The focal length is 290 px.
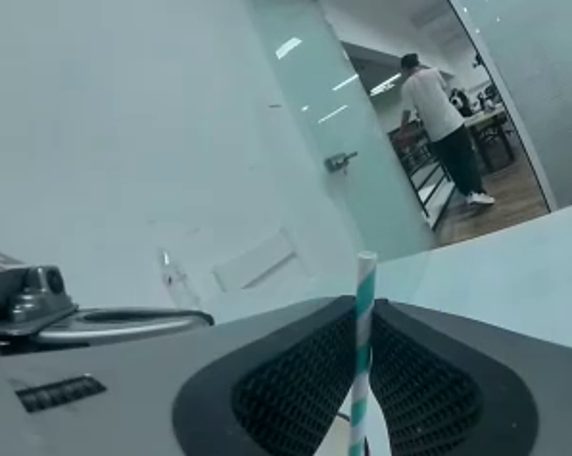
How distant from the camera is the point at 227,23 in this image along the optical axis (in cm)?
124.7

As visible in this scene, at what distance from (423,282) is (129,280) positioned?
2.516 feet

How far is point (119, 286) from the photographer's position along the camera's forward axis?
81.3cm

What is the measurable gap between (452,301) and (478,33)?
1726 mm

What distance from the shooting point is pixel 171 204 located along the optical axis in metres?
0.958

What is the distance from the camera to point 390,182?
1.842 m

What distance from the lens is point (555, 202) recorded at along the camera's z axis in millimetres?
1299

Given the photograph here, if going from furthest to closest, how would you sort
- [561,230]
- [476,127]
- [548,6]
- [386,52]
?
[476,127], [386,52], [548,6], [561,230]

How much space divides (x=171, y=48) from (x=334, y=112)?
98.3 cm

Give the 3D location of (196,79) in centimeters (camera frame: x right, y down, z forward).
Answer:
(-38.9, -57.6, 109.6)

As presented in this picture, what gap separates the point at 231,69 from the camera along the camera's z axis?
1.213 m

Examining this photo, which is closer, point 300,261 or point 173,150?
point 173,150

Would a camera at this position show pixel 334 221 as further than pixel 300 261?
Yes

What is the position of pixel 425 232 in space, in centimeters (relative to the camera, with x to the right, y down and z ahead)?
(99.2, 6.8, 196.4)

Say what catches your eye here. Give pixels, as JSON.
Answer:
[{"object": "teal-and-white striped straw", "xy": [359, 361]}]

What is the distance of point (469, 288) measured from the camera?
331 millimetres

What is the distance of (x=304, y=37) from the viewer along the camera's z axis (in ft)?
5.247

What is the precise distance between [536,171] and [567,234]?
157.6 cm
